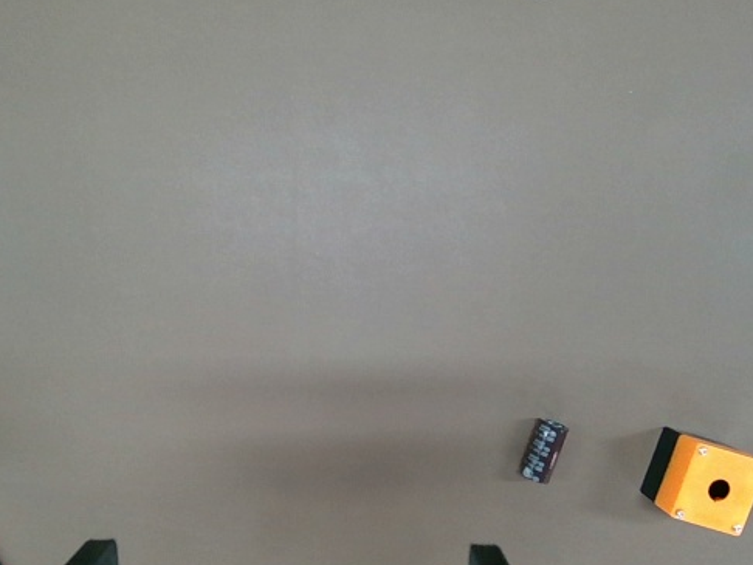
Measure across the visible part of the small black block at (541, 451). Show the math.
Actual size: about 6.5 cm
Edges: (531, 481), (553, 421)
Size in the image = sqrt((553 - 531)^2 + (481 - 421)^2) = 64 px
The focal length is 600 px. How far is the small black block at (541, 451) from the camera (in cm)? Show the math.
Depth = focal length * actual size / size in the image = 600 * 6.5 / 64 = 60.9 cm
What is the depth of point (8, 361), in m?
0.628
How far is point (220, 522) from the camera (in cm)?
64.6
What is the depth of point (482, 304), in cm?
61.3
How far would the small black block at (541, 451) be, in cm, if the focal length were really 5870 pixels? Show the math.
Depth = focal length * actual size / size in the image = 5870 * 6.5 / 64 = 596.2 cm
